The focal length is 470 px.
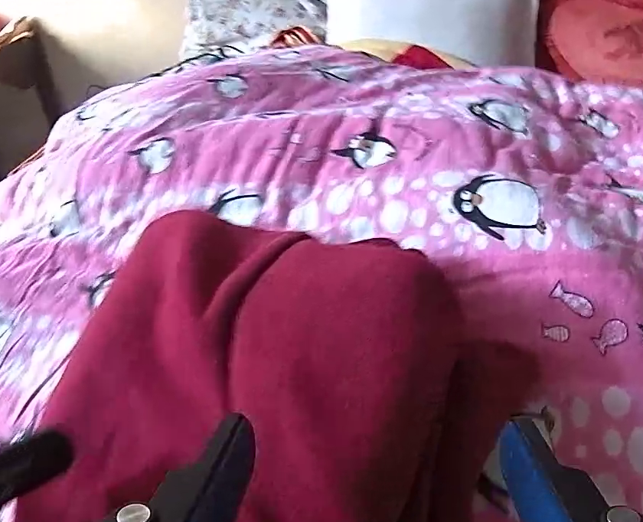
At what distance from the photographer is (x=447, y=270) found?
246 mm

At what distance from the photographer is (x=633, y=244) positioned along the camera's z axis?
0.756 ft

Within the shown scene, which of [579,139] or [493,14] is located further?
[493,14]

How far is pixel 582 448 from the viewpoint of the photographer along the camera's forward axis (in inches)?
6.56

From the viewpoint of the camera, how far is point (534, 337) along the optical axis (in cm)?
20.3

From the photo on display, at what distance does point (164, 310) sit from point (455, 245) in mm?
156

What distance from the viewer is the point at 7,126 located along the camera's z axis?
178.8cm

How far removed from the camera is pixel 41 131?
1.741m

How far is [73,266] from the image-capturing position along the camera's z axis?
36.4 cm

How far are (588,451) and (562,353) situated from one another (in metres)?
0.049

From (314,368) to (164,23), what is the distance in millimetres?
1578

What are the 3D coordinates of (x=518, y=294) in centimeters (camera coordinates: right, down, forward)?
(9.7, 1.6, 21.8)

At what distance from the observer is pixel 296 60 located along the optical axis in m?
0.535

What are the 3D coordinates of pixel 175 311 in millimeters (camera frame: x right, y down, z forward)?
(-64, 21, 199)

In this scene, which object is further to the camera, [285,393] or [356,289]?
[356,289]

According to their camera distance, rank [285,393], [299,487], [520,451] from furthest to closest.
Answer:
[285,393] > [299,487] > [520,451]

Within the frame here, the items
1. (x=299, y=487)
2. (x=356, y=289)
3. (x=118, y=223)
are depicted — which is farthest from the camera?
(x=118, y=223)

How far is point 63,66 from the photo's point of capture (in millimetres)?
1600

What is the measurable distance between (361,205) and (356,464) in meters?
0.194

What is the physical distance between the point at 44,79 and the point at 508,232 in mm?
2039

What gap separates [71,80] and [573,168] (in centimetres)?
191.6

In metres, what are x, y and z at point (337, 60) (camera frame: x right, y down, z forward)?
(0.014, -0.245, 0.540)

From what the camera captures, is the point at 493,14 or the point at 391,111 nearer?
the point at 391,111
